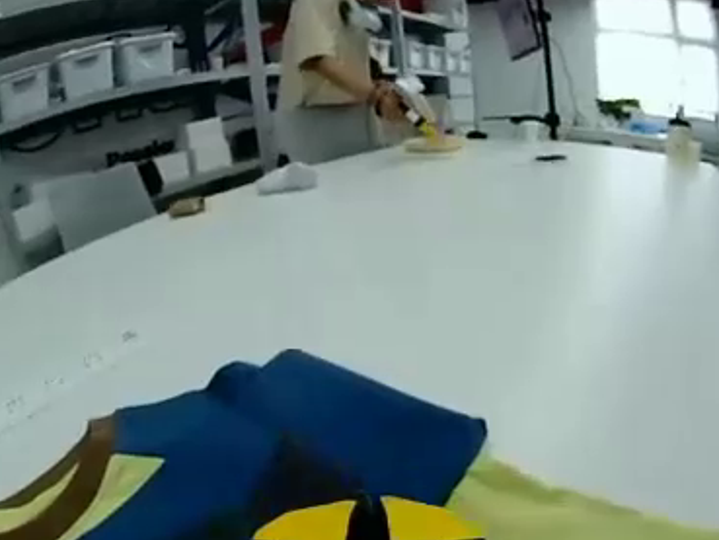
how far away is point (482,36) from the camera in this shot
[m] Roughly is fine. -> Approximately 3.87 meters.
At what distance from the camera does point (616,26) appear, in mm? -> Approximately 3190 millimeters.
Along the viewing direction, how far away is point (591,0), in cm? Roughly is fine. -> Approximately 324 centimeters.
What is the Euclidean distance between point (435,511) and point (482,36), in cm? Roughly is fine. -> Approximately 480 centimeters.
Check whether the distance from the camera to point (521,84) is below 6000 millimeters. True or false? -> True.
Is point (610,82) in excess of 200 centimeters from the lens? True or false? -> True.
